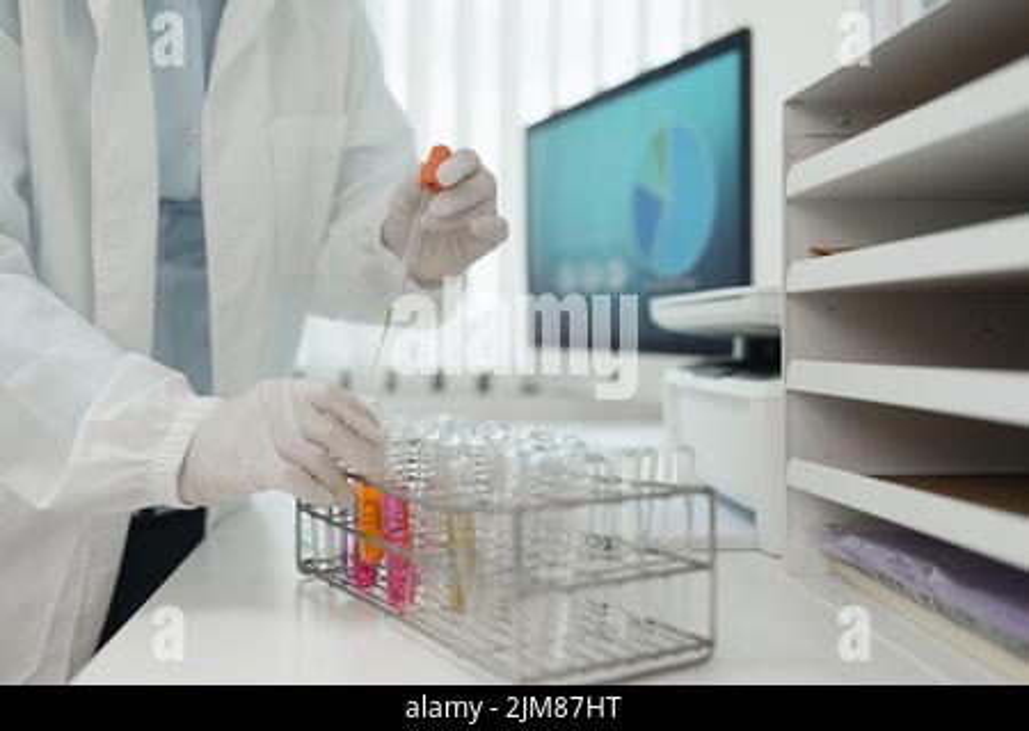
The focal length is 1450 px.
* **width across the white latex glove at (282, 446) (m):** 0.08
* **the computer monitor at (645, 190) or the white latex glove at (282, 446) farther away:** computer monitor
